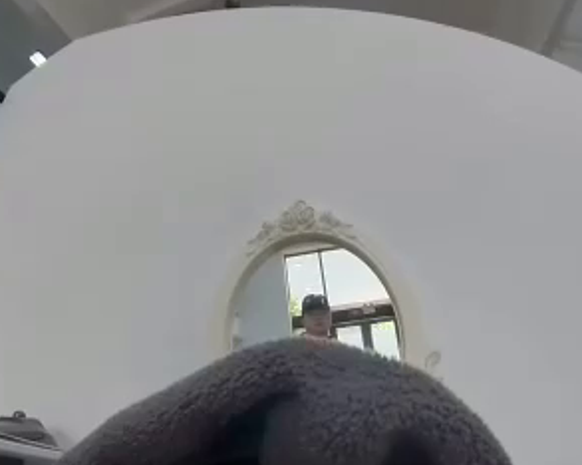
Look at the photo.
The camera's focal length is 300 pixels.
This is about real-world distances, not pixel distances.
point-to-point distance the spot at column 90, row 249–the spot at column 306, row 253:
0.76m.
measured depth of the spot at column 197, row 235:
0.89m.
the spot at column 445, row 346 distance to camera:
0.62m.
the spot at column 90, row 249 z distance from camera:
0.96m.
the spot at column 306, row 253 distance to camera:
0.84m.
